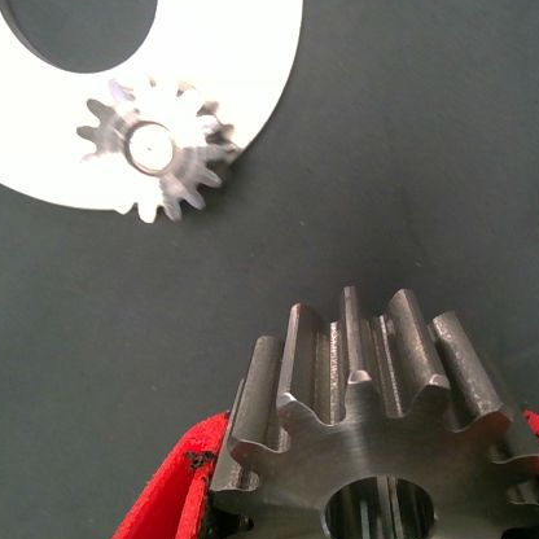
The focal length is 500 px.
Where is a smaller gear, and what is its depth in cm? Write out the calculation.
Location: (160, 135)
Edges: (110, 89), (199, 184)
Span in pixels = √((199 - 110)² + (184 - 89)²) = 130 px
Physical span ≈ 3.9 cm
Depth = focal length × physical span / span in pixels = 500 × 3.9 / 130 = 15.0 cm
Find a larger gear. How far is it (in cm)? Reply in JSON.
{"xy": [376, 467], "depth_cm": 7.1}
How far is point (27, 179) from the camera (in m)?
0.17
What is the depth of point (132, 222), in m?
0.18
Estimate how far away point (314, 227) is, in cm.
18.4
